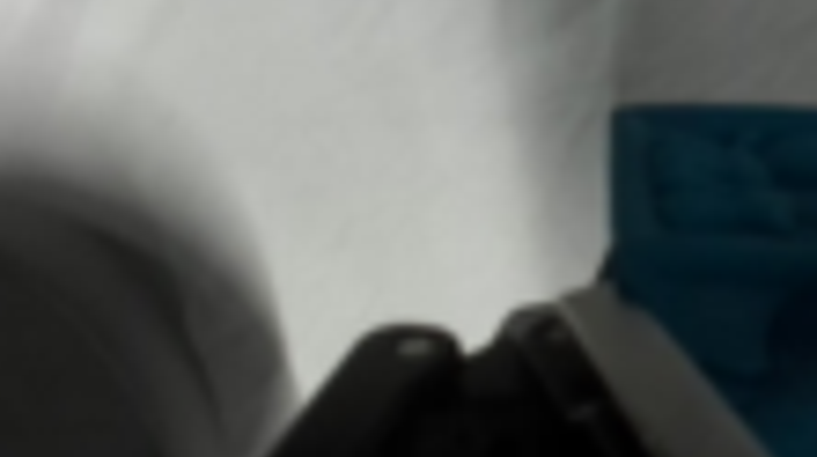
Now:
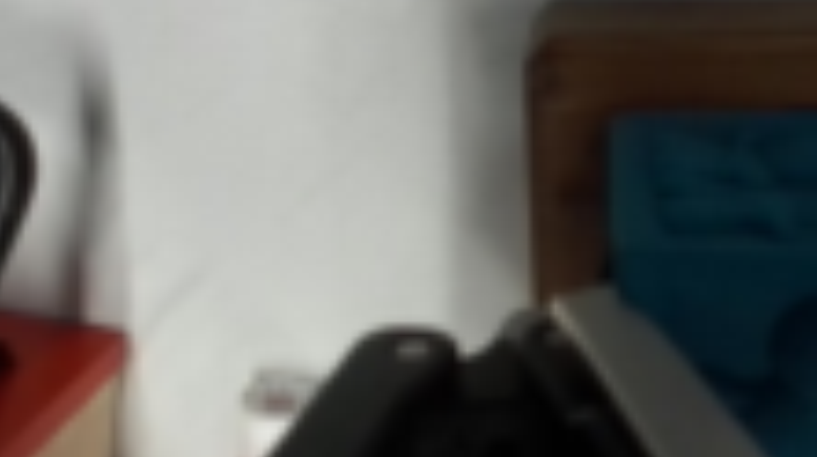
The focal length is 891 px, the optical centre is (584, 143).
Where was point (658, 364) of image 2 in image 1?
on the gripper
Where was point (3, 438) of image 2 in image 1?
out of view
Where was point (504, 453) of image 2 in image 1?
on the gripper
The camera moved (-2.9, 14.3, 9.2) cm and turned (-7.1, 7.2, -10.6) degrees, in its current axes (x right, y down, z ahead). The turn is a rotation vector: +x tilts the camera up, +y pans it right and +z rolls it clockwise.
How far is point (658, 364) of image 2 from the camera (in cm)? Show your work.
Match in image 1: it moves with the camera, so can't triangulate
Depth by eye ≈ 9.9 cm
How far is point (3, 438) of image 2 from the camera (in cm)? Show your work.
Match in image 1: out of view, so can't triangulate
Depth by eye ≈ 17.4 cm
